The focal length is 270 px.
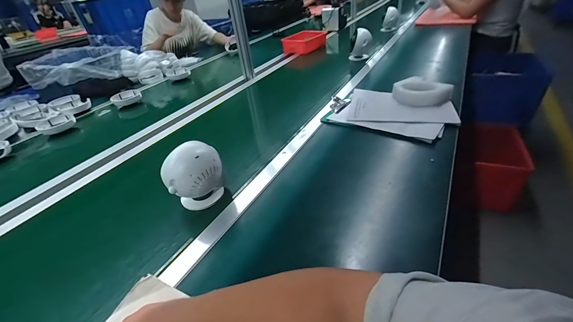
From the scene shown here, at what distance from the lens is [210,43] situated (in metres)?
1.944

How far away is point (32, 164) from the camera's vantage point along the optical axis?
924 millimetres

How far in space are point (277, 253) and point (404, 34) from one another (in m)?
2.309

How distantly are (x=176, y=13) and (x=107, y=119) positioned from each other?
93.8 cm

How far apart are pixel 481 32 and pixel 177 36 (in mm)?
2183

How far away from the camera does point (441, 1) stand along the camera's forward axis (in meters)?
2.041

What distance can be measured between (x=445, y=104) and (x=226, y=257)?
724mm

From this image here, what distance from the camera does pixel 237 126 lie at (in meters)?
1.295

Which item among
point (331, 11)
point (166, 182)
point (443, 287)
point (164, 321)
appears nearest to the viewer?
point (443, 287)

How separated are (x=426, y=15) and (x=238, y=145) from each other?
5.647 feet

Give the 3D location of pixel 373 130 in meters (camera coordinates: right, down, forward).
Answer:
(0.234, -0.081, 0.718)

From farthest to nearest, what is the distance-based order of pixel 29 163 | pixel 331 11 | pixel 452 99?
1. pixel 331 11
2. pixel 29 163
3. pixel 452 99

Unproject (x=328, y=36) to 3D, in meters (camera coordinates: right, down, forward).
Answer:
(0.302, -0.894, 1.921)

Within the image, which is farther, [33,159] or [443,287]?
[33,159]

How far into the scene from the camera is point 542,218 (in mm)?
1264

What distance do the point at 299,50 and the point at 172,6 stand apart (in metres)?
0.847

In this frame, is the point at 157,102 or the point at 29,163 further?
the point at 157,102

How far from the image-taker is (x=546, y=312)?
0.176 m

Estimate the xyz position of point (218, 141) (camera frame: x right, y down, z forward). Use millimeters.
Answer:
(-314, -89, 1232)

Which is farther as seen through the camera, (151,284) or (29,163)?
(29,163)

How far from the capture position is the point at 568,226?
1.225 m

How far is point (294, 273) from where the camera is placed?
34.3cm

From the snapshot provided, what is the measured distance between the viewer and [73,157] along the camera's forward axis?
1025 millimetres
